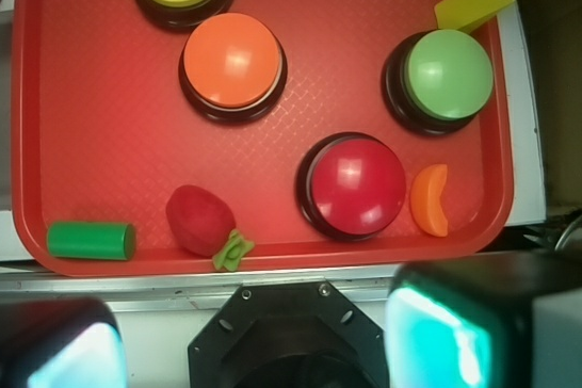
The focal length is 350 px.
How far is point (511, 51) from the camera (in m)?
0.302
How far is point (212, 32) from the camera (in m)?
0.266
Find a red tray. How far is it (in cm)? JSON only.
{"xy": [41, 91], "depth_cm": 29.3}
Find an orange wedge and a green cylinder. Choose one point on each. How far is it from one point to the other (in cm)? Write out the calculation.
Orange wedge: at (430, 201), depth ≈ 28.1 cm
Green cylinder: at (92, 240), depth ≈ 26.7 cm
Difference in the image plane ≈ 26.8 cm
Depth difference = 28.1 - 26.7 = 1.4 cm
Total distance = sqrt(difference in the image plane^2 + depth difference^2) = sqrt(26.8^2 + 1.4^2) = 26.8 cm
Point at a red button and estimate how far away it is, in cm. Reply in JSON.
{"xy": [356, 183], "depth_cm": 26.0}
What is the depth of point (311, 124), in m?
0.294
